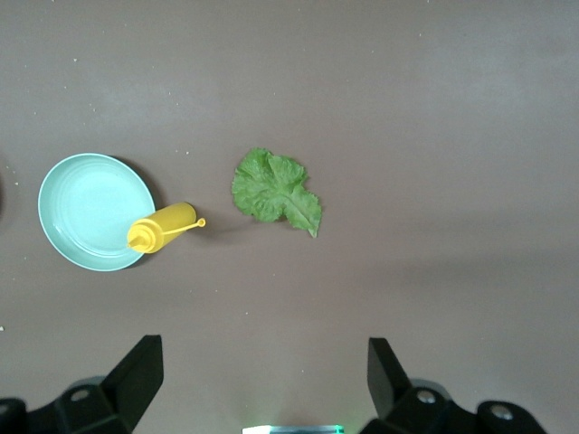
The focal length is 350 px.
If this photo were printed on thin paper and held up to a light, would the green lettuce leaf look to the left or right of the yellow squeeze bottle at x=151, y=232 when seen from the back? Format: JSON
=> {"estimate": "left"}
Printed on a clear overhead transparency and flipped over, which side of the green lettuce leaf would the yellow squeeze bottle at x=151, y=232 show up on, left or right? Format: JSON
=> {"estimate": "right"}
